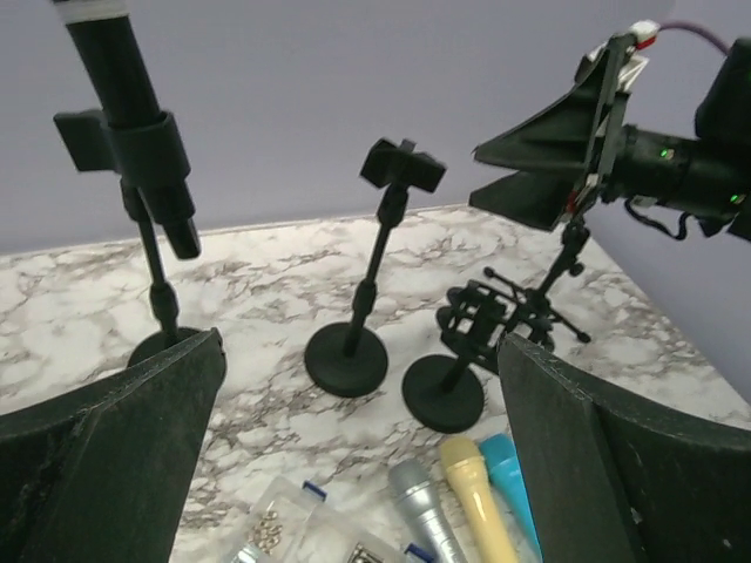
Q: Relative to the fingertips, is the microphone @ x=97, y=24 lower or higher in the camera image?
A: In the camera image, the microphone @ x=97, y=24 appears higher than the fingertips.
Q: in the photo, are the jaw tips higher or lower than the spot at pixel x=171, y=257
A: The jaw tips are lower in the photo.
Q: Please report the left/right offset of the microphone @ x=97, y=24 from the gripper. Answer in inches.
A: 5.9 in to the left, more or less.
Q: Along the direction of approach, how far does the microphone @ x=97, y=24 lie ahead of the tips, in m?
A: About 0.196 m.
